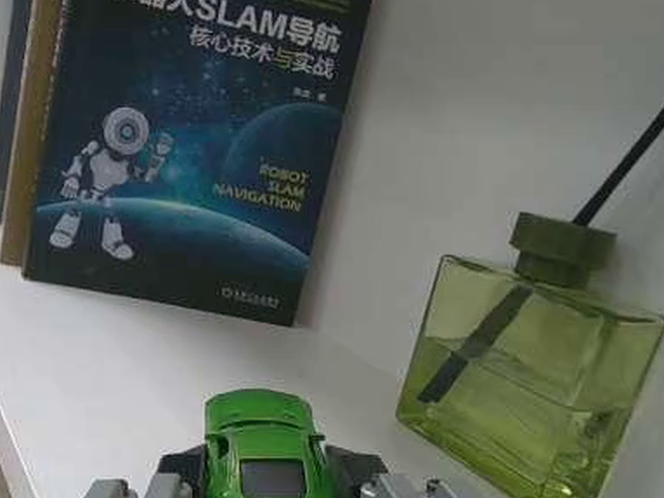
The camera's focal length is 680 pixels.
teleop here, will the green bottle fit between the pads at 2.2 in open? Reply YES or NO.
NO
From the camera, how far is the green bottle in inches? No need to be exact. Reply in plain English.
11 in or so.
